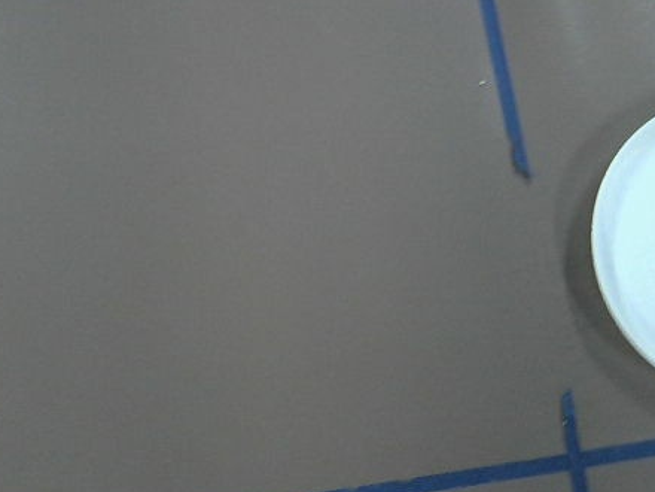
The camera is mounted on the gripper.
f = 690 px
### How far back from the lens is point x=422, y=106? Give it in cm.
Maybe 45.2 cm.

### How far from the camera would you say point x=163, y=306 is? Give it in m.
About 0.430 m from the camera.

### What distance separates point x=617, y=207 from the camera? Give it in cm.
It's 43.9 cm away.

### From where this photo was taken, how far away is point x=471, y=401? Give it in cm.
Around 42.7 cm.

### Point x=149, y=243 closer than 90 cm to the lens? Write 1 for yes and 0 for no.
1

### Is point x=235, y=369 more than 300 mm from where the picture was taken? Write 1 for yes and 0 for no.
1

